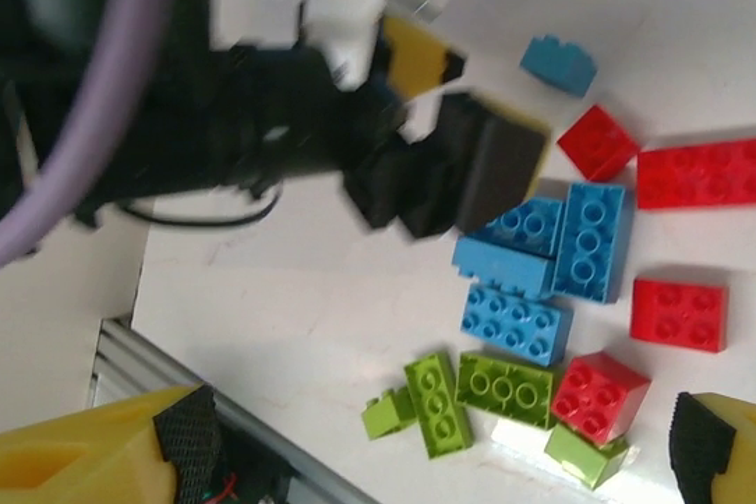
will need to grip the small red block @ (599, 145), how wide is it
3.7 cm
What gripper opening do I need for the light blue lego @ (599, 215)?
3.5 cm
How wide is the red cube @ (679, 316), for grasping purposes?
4.3 cm
